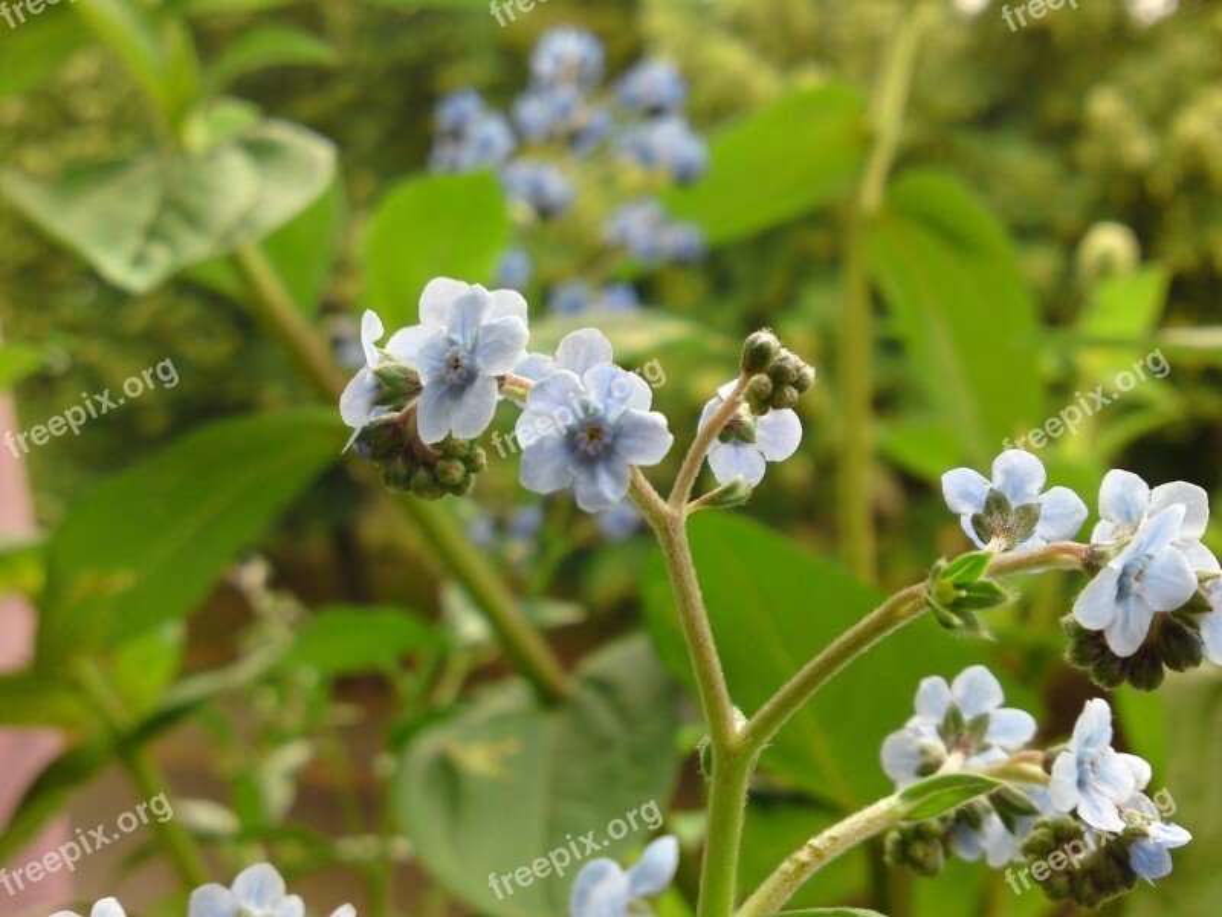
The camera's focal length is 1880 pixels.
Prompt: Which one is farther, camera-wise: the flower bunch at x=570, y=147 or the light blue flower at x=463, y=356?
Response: the flower bunch

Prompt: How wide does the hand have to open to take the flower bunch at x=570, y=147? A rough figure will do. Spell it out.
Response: four centimetres

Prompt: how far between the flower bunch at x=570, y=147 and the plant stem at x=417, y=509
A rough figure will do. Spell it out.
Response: eight centimetres

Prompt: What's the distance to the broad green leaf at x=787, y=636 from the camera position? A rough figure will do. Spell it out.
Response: fifteen centimetres

